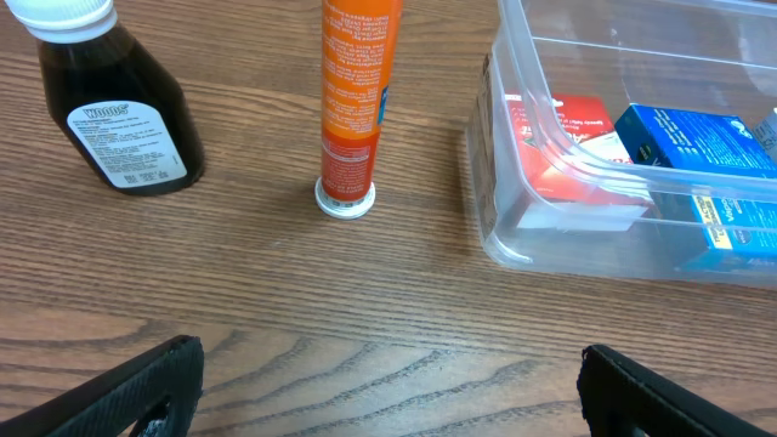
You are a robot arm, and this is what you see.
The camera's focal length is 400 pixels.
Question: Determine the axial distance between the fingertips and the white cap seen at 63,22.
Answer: 0.075 meters or so.

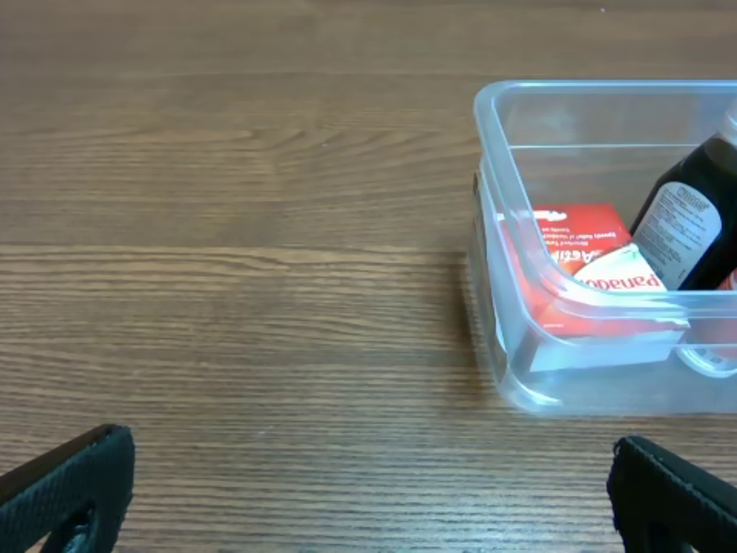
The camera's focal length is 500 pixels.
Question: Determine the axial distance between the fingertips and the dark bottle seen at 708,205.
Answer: 0.148 meters or so.

